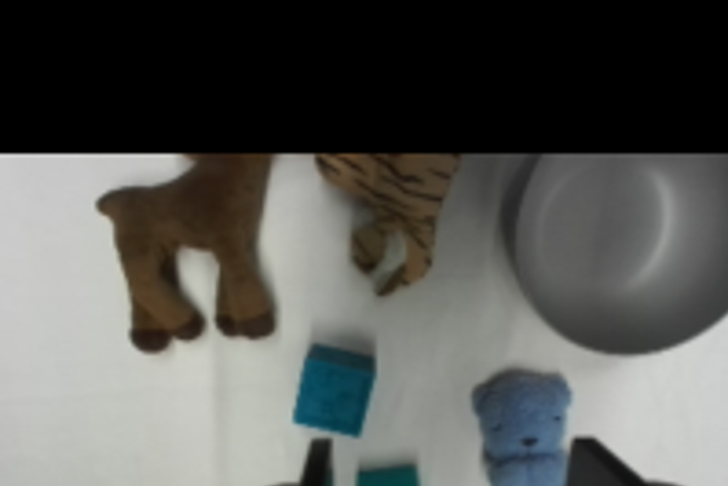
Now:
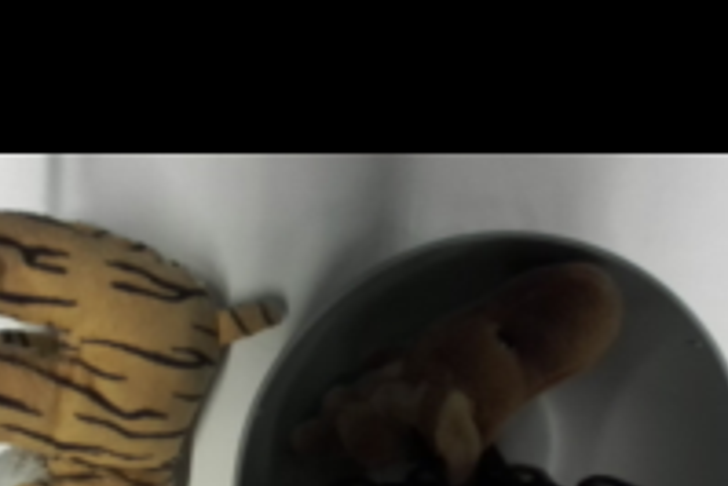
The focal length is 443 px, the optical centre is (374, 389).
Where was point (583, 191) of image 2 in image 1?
out of view
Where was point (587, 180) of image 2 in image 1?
out of view
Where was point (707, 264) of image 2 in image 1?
out of view
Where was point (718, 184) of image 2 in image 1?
out of view
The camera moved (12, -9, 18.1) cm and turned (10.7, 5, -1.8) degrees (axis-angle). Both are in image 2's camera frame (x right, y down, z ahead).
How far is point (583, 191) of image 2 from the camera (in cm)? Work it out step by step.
Same point in image 1: out of view, so can't triangulate
Depth ≈ 20.2 cm
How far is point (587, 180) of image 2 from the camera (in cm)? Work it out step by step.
Same point in image 1: out of view, so can't triangulate
Depth ≈ 20.2 cm
